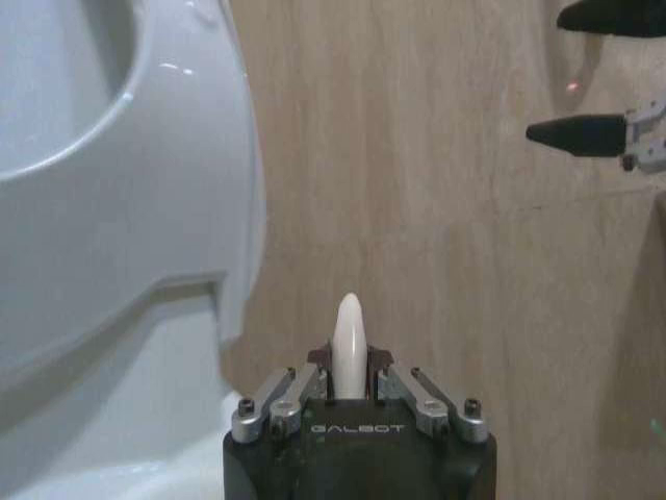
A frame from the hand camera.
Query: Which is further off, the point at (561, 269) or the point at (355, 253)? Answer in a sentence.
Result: Checking the point at (561, 269) against the point at (355, 253), the farther from the camera turns out to be the point at (355, 253).
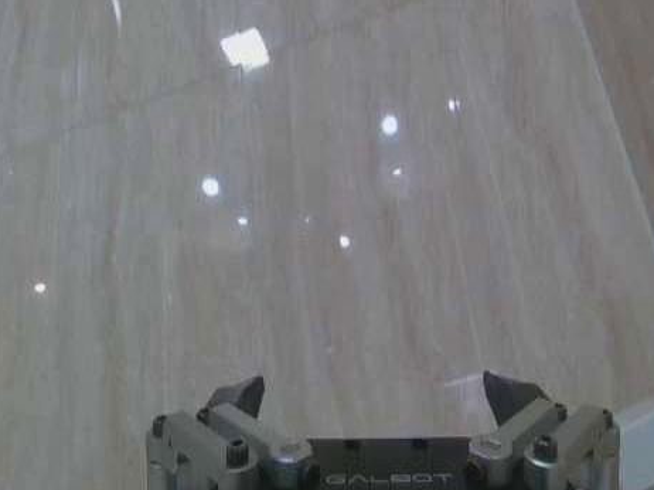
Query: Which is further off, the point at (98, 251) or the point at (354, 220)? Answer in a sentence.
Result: Checking the point at (98, 251) against the point at (354, 220), the farther from the camera turns out to be the point at (98, 251).
